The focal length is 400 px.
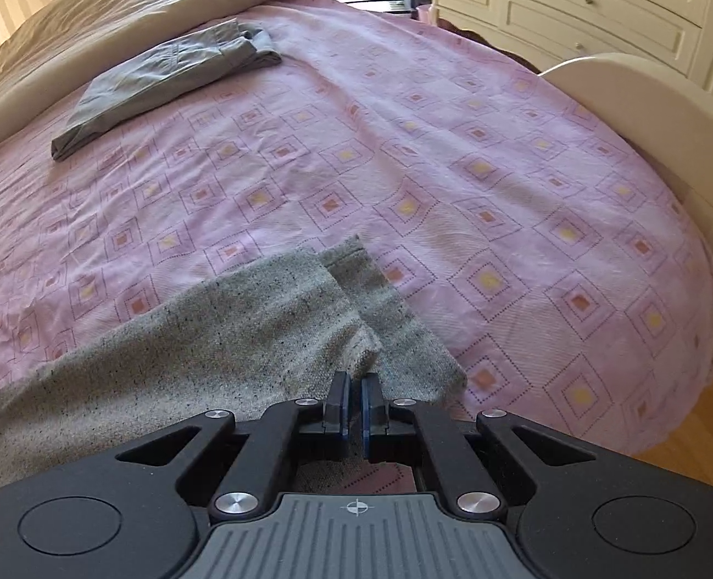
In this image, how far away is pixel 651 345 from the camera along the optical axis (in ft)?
0.669

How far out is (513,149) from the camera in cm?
30.7

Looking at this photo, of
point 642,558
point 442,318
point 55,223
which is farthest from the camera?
point 55,223

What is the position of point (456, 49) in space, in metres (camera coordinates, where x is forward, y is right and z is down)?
(0.444, 0.127, -0.304)

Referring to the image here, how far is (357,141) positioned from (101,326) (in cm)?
24.6

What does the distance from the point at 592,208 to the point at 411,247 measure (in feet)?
0.453

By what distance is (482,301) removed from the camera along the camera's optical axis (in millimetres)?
218

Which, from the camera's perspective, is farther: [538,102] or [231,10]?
[231,10]

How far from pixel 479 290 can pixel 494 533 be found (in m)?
0.184

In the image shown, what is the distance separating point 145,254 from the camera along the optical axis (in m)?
0.282

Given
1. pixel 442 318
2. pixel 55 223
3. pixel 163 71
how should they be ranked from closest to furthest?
pixel 442 318 < pixel 55 223 < pixel 163 71

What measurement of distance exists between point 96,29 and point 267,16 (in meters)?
0.455

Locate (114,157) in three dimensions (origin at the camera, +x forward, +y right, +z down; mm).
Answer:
(381, -268, -146)

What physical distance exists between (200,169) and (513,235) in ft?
0.869

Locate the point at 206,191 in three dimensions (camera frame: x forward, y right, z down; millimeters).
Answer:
(317, -124, -81)

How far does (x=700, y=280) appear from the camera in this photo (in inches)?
9.21

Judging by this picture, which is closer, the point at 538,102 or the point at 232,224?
the point at 232,224

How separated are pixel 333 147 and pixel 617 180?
236 millimetres

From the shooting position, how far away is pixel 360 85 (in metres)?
0.393

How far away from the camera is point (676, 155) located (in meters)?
0.262

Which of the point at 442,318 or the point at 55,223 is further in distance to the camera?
the point at 55,223

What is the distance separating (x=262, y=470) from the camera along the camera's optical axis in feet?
0.218

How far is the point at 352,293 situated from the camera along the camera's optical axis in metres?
0.231
